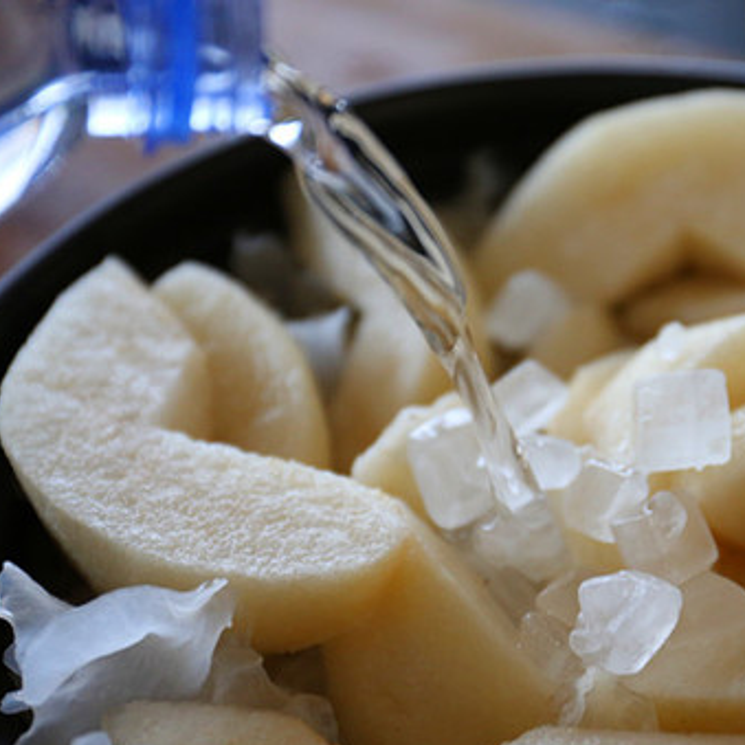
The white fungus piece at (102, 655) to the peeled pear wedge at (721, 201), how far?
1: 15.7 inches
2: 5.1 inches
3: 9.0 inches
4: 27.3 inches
2
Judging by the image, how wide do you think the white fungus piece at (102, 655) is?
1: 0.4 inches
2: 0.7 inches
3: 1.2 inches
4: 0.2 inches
3
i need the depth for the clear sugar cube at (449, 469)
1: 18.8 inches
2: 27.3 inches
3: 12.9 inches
3
